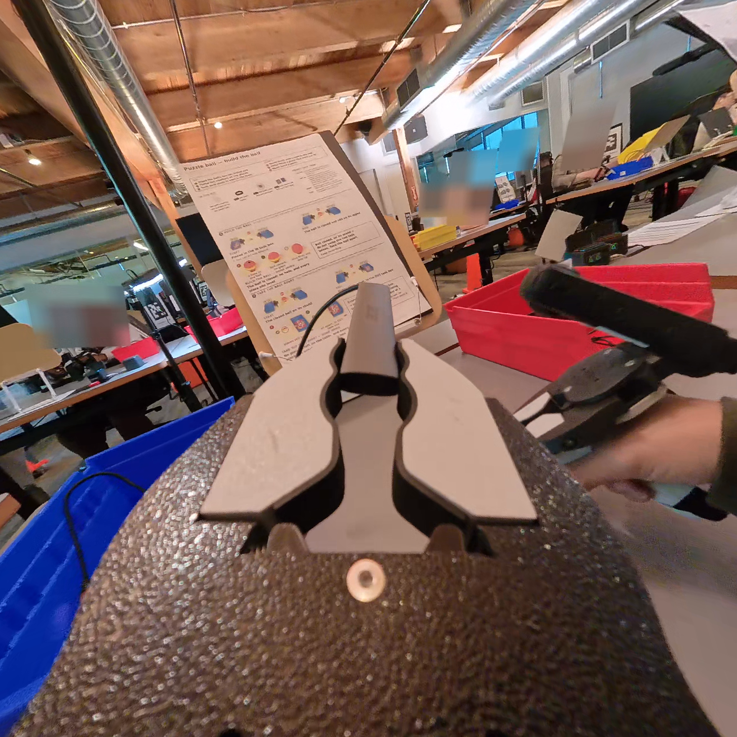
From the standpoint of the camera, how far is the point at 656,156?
278.1 cm

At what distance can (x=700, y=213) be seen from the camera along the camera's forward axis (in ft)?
3.09

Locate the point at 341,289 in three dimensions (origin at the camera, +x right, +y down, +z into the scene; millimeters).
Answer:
(-47, -138, 536)

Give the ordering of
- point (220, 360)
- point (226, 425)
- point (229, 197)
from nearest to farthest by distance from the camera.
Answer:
1. point (226, 425)
2. point (229, 197)
3. point (220, 360)

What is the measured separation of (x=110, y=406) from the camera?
5.221ft

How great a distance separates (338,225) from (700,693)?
63.3 centimetres

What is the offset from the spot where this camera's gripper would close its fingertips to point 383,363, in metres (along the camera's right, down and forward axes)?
(0.006, 0.009, -0.029)

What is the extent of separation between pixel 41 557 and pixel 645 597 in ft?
1.57

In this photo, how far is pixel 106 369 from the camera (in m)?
1.76

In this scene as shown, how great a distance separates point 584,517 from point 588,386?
18.2 centimetres

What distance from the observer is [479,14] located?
347.7cm

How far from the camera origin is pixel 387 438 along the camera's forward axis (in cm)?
43.9

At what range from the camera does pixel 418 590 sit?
4.8 centimetres

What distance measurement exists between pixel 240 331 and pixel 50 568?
1.43 metres

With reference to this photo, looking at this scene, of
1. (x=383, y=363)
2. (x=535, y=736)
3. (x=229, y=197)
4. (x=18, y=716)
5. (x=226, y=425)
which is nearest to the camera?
(x=535, y=736)

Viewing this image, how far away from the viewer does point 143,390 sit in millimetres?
1706

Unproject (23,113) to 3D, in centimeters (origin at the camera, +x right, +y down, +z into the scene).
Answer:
(-411.8, -303.8, 368.8)

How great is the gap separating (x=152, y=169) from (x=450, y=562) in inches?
261.45

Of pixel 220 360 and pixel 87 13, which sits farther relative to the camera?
pixel 87 13

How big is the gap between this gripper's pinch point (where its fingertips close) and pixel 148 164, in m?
6.34

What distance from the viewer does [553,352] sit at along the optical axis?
407mm

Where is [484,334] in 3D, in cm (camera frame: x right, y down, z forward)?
(19.5, -5.8, 52.2)

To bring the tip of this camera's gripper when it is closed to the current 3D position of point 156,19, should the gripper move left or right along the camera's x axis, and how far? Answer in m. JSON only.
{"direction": "left", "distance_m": 2.088}

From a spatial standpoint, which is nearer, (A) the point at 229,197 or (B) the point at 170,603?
(B) the point at 170,603

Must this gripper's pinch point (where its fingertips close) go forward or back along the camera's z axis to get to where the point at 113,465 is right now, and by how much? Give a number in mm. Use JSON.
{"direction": "forward", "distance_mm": 306}

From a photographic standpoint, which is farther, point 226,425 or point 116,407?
point 116,407

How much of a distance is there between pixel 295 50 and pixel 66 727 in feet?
17.00
